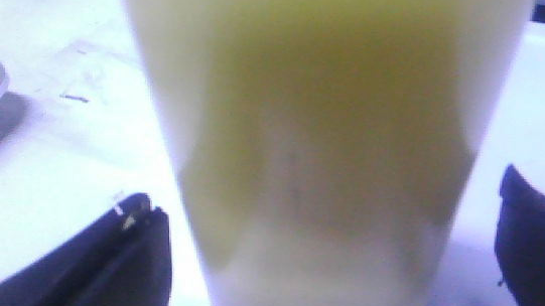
Q1. Find the gripper-frame vertical offset from the pointing axis to the cup. No need to be exact. Tell me briefly.
A1. Shift 2 inches up to line up.

